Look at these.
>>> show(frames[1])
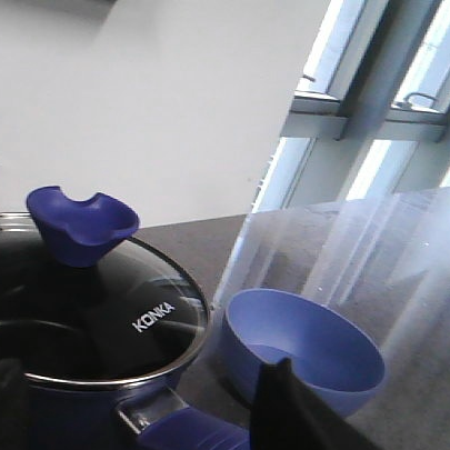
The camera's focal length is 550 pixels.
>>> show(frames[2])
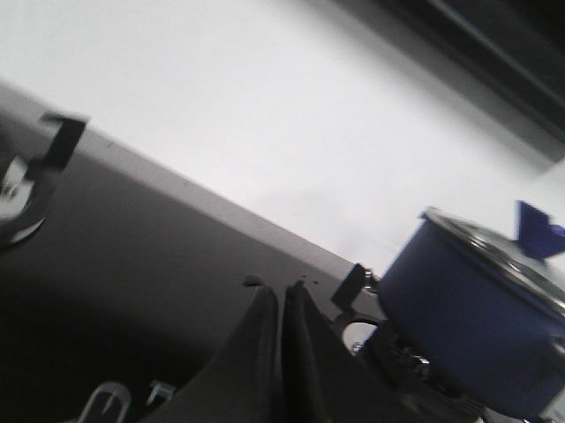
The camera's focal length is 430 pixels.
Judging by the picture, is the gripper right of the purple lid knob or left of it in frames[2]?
left
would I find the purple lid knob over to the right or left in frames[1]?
left
